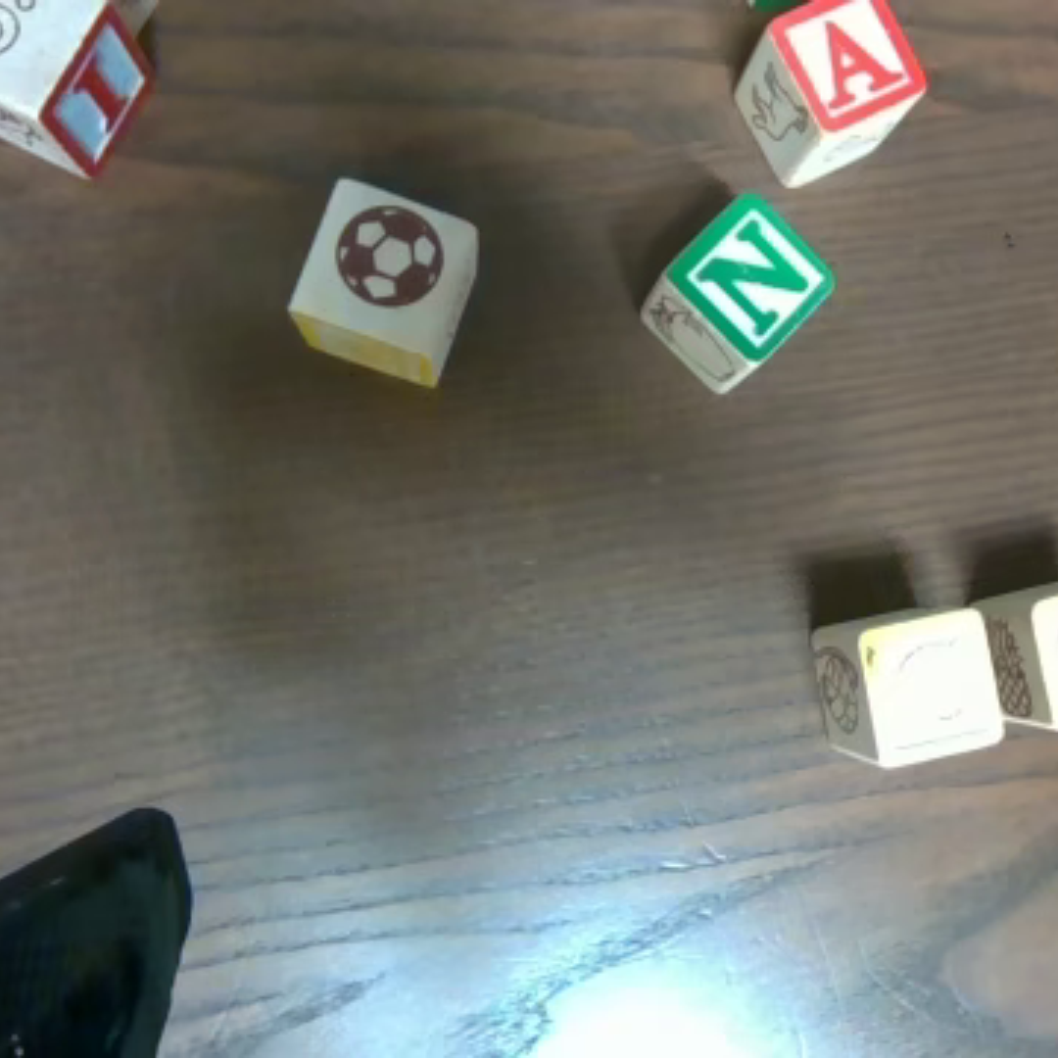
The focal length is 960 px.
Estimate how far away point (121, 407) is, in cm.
21.1
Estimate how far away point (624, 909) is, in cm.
22.0
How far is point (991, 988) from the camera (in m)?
0.234
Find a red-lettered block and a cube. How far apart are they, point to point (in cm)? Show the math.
Red-lettered block: pixel (33, 63), depth ≈ 18.5 cm
Cube: pixel (745, 283), depth ≈ 20.7 cm
Difference across the image ≈ 14.7 cm
Depth difference = 20.7 - 18.5 = 2.2 cm
Straight-line distance = √(difference across the image² + depth difference²) = √(14.7² + 2.2²) = 14.9 cm
